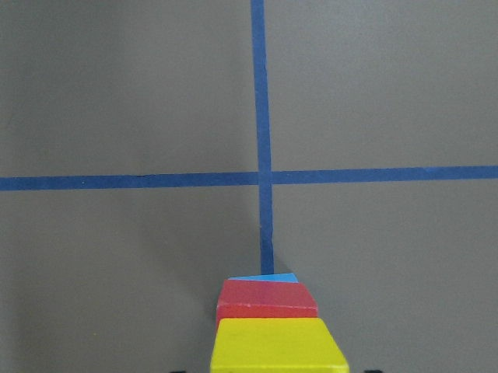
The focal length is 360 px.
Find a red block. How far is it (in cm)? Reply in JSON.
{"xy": [243, 298], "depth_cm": 20.3}
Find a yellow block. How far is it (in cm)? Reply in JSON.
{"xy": [250, 345], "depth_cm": 16.2}
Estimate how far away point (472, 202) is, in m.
0.276
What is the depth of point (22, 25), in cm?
27.1
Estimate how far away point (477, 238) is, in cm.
27.6
